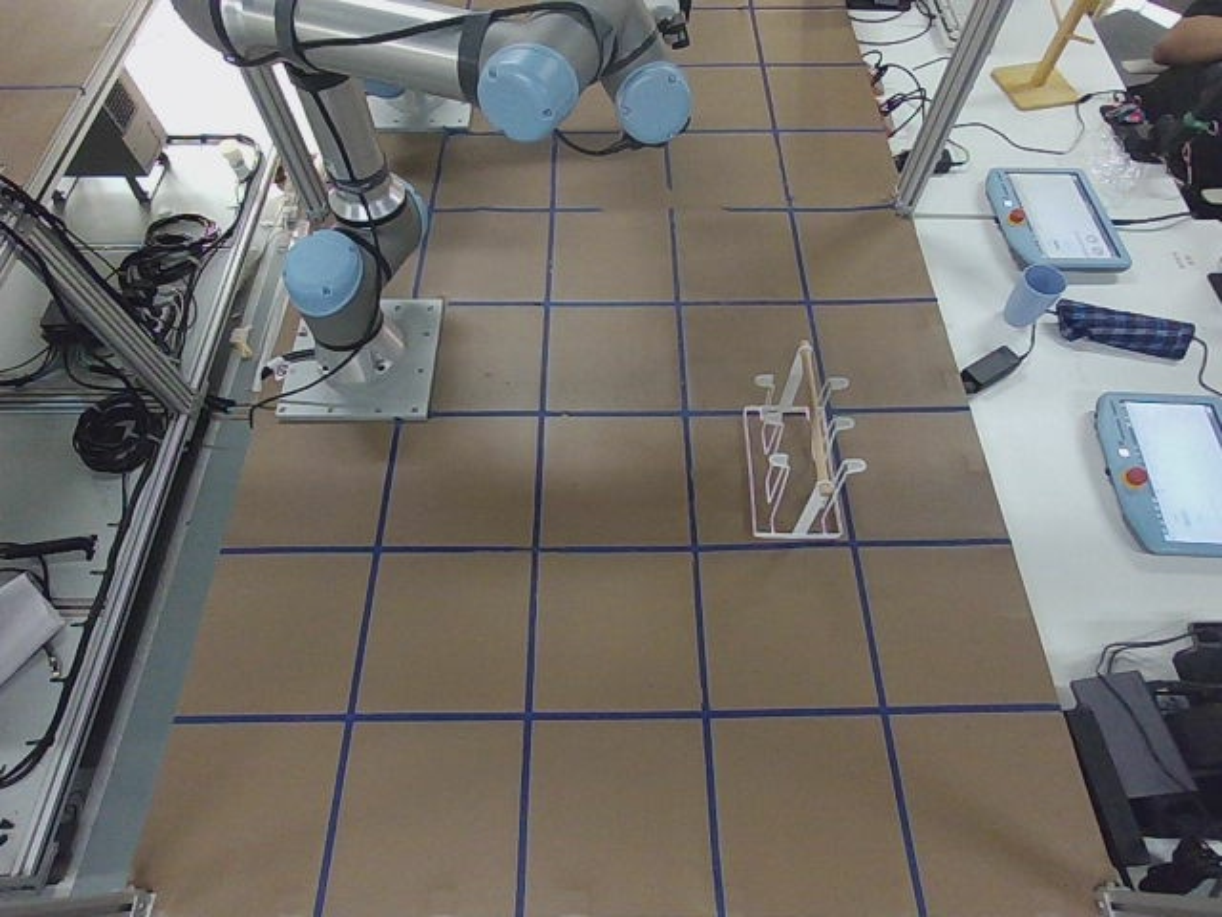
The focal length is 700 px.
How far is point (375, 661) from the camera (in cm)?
97.9
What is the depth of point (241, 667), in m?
0.979
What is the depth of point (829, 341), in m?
1.251
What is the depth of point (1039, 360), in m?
1.318
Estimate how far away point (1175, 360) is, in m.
1.311
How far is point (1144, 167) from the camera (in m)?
1.545
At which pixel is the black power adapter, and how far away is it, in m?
(995, 363), 1.291 m
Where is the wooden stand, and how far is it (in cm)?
(1028, 85), 171.3 cm
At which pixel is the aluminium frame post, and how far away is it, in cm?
(982, 37), 110.3 cm
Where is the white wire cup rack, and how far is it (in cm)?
(797, 476), 111.3 cm
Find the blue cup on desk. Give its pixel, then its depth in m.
(1039, 285), 1.302 m
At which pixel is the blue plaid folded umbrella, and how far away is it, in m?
(1075, 319), 1.331 m
